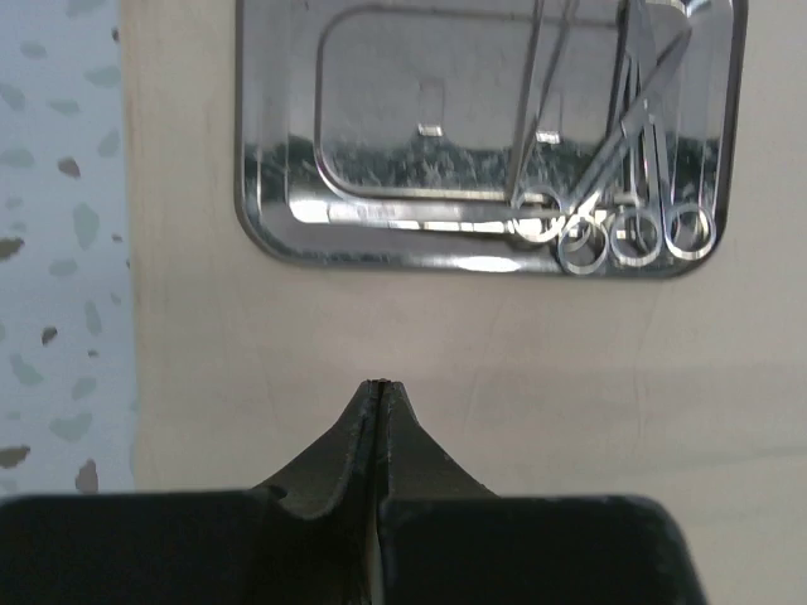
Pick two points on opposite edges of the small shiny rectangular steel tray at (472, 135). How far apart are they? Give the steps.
Physical size ≈ 25.1 cm
Opposite edges: (237, 138), (733, 138)
Apparent size = 733 - 237 = 496 px
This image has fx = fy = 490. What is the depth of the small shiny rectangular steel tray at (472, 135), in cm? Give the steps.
Distance from the camera = focal length × physical size / apparent size = 490 × 25.1 / 496 = 24.8 cm
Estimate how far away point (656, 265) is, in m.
0.257
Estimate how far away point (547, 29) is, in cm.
24.2
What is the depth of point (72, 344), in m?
0.248
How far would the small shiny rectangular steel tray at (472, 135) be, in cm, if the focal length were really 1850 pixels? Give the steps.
Distance from the camera = focal length × physical size / apparent size = 1850 × 25.1 / 496 = 93.6 cm
